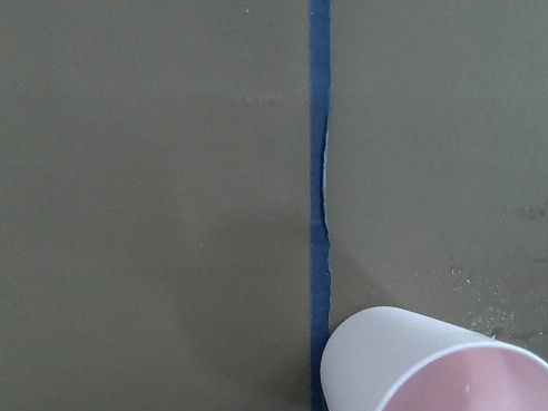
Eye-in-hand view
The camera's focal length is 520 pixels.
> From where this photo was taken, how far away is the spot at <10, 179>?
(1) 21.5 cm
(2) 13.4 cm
1
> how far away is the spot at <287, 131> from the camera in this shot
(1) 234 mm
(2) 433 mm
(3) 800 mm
1
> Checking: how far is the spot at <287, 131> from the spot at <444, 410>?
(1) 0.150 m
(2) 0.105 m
1
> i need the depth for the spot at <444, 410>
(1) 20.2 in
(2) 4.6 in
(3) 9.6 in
3
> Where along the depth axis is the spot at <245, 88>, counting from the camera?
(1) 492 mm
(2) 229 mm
2
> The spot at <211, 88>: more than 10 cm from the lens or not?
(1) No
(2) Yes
2
